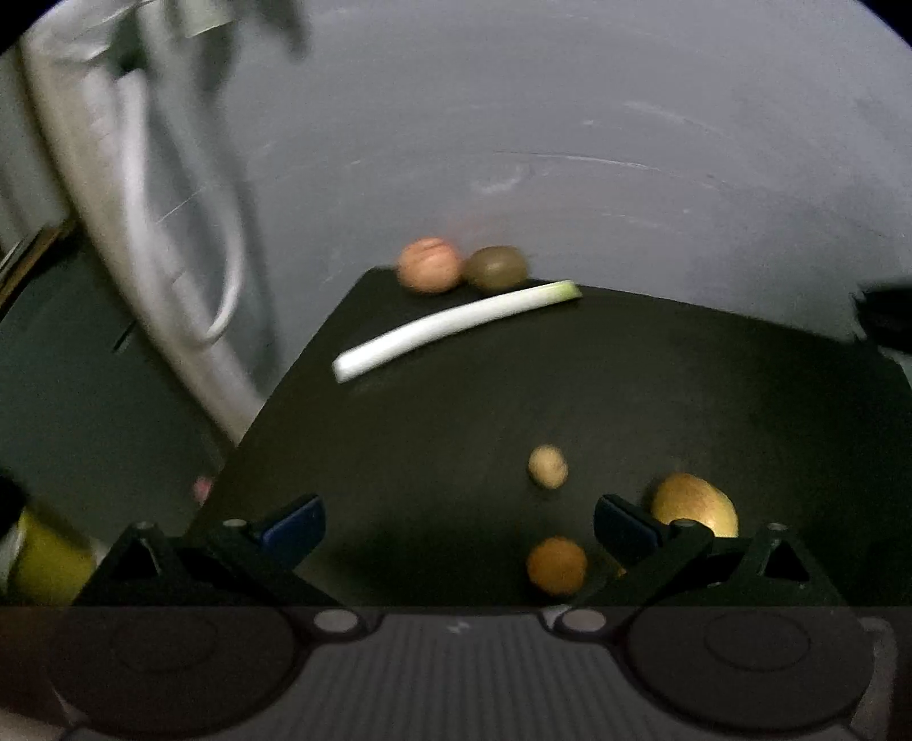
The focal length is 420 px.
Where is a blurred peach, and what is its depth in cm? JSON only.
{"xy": [429, 264], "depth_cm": 41.5}
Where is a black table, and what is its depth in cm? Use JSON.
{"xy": [456, 411], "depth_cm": 35.3}
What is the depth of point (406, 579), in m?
0.263
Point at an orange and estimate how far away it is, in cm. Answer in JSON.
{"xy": [556, 565], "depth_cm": 23.6}
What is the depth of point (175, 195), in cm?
42.1
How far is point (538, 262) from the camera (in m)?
0.423
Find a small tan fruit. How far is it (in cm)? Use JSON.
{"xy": [547, 467], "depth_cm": 29.0}
